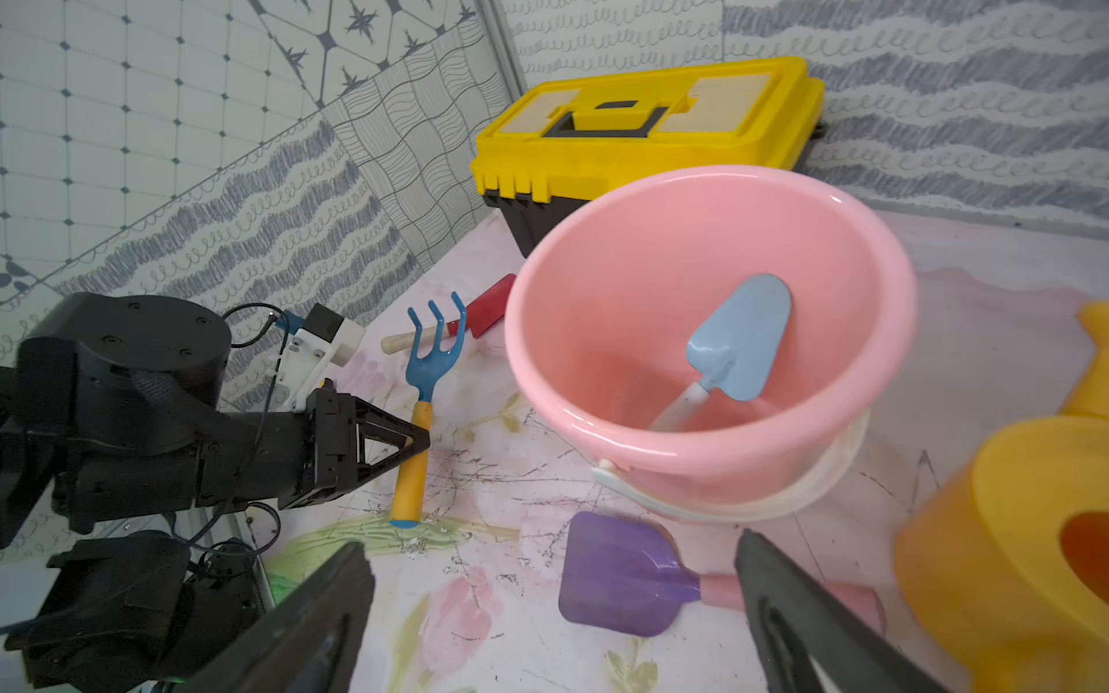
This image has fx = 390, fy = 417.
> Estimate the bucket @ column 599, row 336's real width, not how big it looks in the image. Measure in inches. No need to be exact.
Around 8 inches
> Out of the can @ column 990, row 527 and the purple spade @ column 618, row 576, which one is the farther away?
The purple spade
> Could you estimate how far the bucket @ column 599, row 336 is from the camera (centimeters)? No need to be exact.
Around 35 centimeters
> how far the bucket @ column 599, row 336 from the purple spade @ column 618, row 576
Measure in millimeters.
Around 181 millimeters
